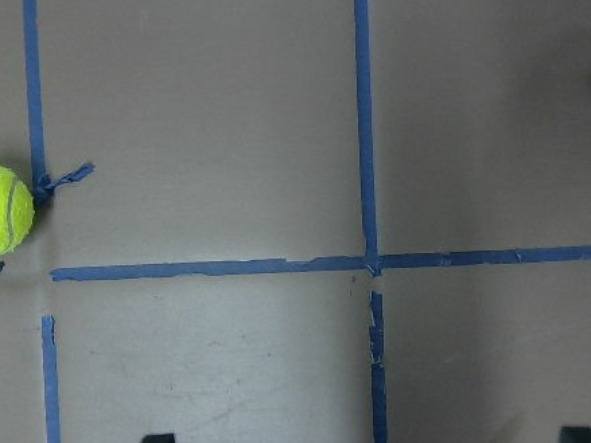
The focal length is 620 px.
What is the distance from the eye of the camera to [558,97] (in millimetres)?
439

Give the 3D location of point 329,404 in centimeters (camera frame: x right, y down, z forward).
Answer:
(2.5, 13.4, 45.4)

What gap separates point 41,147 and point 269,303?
202mm

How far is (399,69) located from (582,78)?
131mm

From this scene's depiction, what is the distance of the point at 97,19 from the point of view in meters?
0.455

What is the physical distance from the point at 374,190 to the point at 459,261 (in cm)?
8.0

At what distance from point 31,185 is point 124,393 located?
167mm

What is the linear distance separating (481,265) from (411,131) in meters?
0.109

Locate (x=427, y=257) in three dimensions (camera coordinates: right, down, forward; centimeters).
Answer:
(9.5, 2.6, 44.7)

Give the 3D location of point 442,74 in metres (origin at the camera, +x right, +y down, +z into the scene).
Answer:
(0.105, -0.105, 0.443)

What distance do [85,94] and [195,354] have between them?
0.206m

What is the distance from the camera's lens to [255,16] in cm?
44.9

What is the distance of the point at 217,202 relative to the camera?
45.5 centimetres

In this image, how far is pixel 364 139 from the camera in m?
0.447

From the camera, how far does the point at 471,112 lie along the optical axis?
17.42 inches

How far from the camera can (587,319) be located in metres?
0.442

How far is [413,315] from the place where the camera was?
0.449 m

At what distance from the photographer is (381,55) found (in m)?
0.445
